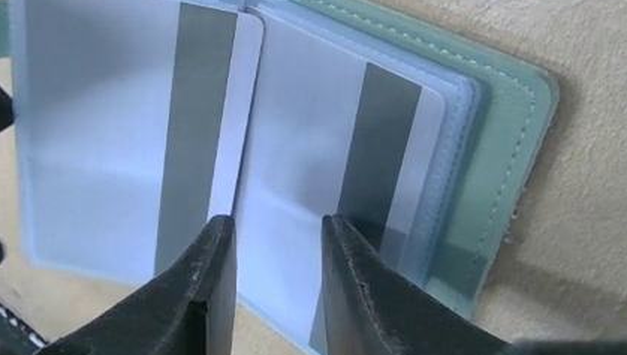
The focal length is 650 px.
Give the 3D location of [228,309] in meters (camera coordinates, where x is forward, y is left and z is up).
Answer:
(0.129, 0.017, -0.026)

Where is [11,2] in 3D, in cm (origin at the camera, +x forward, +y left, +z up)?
(14.5, 6.9, 4.0)

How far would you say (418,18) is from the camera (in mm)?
131

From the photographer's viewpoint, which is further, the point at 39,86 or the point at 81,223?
the point at 81,223

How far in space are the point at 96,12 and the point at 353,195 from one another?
0.073 m

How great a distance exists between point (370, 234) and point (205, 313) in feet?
0.210

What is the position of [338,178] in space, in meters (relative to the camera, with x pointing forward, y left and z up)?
(0.150, -0.006, 0.000)

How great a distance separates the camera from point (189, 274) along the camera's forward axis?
0.105 m

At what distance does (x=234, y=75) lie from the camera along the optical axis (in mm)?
154

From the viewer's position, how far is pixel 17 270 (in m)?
0.312

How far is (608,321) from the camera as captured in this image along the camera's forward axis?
13.3cm

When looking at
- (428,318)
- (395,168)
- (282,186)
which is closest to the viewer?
(428,318)

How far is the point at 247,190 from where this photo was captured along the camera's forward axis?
16.9cm

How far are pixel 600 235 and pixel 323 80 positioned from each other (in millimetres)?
64

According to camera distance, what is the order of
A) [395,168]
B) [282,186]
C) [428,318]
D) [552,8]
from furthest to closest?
[282,186] → [395,168] → [552,8] → [428,318]

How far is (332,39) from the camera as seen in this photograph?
13.7cm

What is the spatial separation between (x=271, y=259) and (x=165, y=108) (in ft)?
0.160

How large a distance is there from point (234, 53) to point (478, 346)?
9.7 cm

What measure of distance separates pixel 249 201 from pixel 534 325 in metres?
0.075

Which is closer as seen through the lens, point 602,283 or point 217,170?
point 602,283

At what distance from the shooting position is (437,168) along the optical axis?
13.5 cm

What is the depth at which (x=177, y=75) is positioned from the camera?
15.6 centimetres

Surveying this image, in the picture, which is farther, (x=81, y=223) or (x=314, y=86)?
(x=81, y=223)
